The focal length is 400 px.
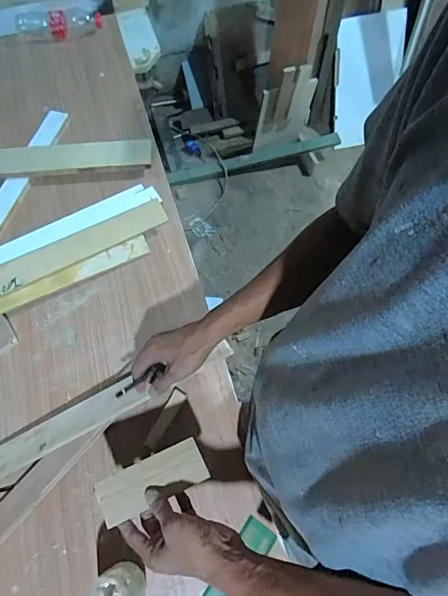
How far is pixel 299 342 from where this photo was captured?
373mm

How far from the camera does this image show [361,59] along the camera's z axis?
5.788 ft

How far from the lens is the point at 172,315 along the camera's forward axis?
72.3 centimetres

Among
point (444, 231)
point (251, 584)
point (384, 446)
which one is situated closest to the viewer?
point (444, 231)

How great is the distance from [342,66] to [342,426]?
1.858 m

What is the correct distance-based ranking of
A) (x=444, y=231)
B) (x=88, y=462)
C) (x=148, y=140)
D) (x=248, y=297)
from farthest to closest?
(x=148, y=140) > (x=88, y=462) > (x=248, y=297) > (x=444, y=231)

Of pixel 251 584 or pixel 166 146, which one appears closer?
pixel 251 584

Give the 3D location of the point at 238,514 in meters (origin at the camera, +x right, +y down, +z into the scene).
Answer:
(0.017, 0.319, 0.594)

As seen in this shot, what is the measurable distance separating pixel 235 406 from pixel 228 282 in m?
0.954

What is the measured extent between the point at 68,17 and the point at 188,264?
775mm

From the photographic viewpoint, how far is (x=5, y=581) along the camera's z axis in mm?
531

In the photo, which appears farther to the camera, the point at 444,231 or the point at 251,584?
the point at 251,584

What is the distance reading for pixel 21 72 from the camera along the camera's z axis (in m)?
1.014

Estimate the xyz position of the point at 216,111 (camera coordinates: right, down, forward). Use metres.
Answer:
(-0.050, -0.927, 1.980)

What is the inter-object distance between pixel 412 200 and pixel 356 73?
1.839 metres

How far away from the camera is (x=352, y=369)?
309mm

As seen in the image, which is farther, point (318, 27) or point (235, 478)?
point (318, 27)

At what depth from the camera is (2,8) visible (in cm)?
94.9

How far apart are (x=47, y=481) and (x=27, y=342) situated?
23.7cm

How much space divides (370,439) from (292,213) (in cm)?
157.4

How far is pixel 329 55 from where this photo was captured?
1754mm

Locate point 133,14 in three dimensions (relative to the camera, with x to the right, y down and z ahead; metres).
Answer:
(-0.259, -0.796, 1.085)

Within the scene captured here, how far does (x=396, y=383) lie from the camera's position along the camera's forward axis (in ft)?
0.845
